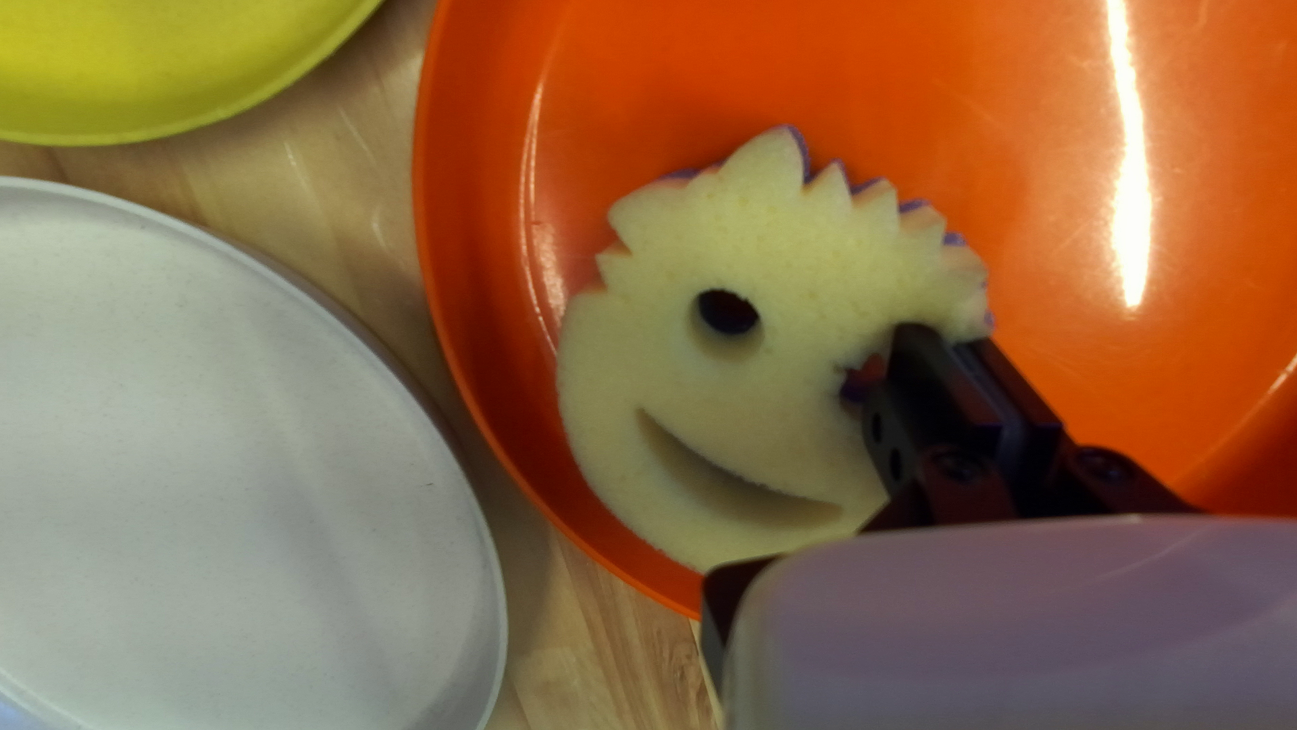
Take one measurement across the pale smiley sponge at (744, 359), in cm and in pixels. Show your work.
Actual size ≈ 9.6 cm
Edge pixels: (639, 534), (849, 187)
Size in pixels = sqrt((849 - 639)^2 + (534 - 187)^2) = 406 px
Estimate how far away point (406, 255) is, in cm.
20.6
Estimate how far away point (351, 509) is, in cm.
23.8
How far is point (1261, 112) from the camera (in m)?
0.169
